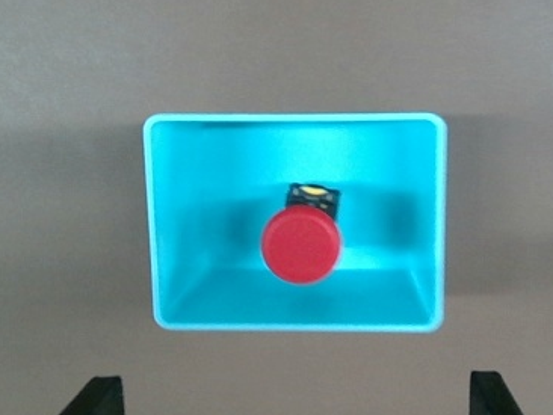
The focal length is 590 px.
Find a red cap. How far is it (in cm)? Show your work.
Pixel: (299, 239)
Endpoints: (262, 244), (340, 244)
Span in the image = 340 - 262 = 78 px
Actual span ≈ 3.7 cm
Depth = focal length · actual span / span in the image = 590 · 3.7 / 78 = 28.0 cm
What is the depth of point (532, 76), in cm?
33.8
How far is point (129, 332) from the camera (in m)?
0.37
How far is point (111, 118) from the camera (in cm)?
34.8
